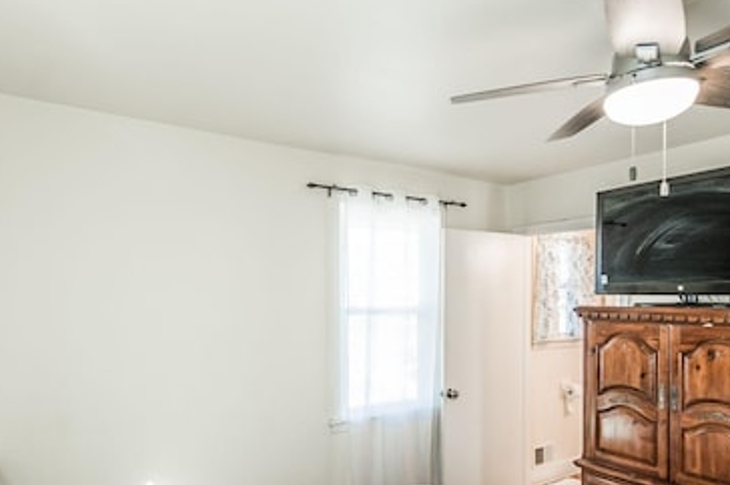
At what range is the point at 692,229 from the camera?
2.65 meters

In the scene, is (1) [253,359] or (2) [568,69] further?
(1) [253,359]

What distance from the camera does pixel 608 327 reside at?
9.18 ft

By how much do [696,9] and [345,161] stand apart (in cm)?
199

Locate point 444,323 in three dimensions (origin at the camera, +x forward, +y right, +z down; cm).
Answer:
(341, 53, 57)

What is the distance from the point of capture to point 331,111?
99.5 inches

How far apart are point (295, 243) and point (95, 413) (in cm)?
139

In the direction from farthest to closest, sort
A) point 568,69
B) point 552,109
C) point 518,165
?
point 518,165 → point 552,109 → point 568,69

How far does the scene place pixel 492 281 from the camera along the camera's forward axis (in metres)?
3.69

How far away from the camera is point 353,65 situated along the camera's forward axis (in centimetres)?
205

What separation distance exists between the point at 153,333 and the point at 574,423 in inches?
145

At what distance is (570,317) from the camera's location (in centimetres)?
445

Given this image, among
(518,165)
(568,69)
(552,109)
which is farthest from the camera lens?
(518,165)

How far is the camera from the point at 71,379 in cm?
233

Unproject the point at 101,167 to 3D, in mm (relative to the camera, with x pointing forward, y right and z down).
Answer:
(2532, -1290, -349)

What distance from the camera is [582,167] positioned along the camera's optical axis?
3.61m

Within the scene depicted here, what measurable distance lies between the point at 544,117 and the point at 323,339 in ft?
5.63

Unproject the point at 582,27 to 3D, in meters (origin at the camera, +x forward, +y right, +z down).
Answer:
(1.79, 0.71, -0.69)

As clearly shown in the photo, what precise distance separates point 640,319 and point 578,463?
90 centimetres

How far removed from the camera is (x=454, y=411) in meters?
3.37

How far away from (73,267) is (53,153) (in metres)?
0.54

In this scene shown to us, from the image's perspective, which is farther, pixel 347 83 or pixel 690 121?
pixel 690 121

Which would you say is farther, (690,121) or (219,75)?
(690,121)
